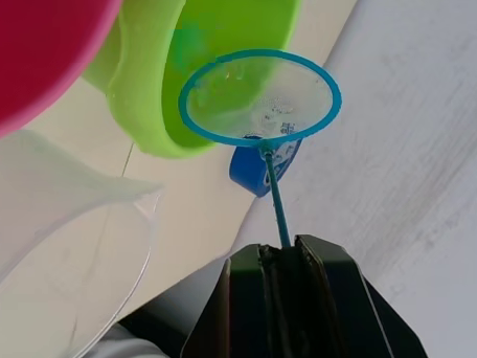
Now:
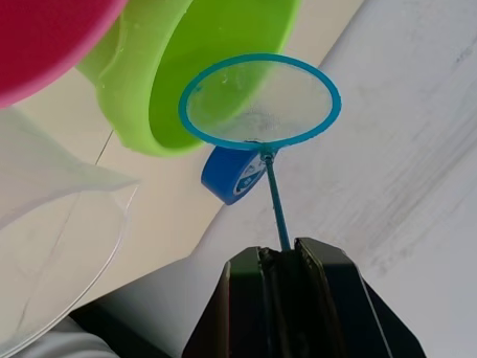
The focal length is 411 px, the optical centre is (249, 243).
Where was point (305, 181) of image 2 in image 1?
[336, 162]
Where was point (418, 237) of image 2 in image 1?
[463, 205]
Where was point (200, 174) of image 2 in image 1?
[227, 169]
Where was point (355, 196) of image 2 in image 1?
[390, 171]
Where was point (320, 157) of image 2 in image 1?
[349, 135]
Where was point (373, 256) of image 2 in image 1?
[417, 231]
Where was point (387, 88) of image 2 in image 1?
[412, 53]
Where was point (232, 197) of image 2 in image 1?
[263, 188]
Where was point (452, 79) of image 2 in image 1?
out of view
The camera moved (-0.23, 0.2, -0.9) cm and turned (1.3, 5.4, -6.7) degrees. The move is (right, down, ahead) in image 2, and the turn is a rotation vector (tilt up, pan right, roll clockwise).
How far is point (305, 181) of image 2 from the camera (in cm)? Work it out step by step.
Same point in image 1: (336, 162)
Lens distortion: small
With the camera's turn undone = (336, 162) rotated by (-1.3, -5.4, 6.7) degrees = (304, 181)
Parallax in x = 304 - 305 = -1 px, too small to triangulate
Estimated depth ≈ 70.4 cm
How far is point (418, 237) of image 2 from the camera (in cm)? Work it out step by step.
Same point in image 1: (463, 205)
Lens distortion: small
With the camera's turn undone = (463, 205) rotated by (-1.3, -5.4, 6.7) degrees = (418, 238)
Parallax in y = 238 - 237 = 1 px, too small to triangulate
Estimated depth ≈ 65.3 cm
